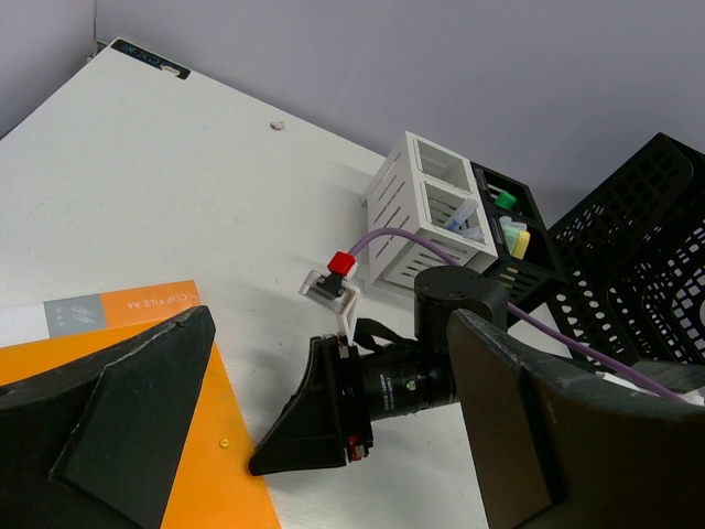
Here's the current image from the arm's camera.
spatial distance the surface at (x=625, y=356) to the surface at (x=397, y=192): 387 millimetres
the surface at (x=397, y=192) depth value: 550 millimetres
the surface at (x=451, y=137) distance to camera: 757 millimetres
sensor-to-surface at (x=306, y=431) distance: 340 millimetres
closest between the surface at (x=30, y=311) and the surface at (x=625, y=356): the surface at (x=30, y=311)
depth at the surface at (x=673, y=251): 738 millimetres
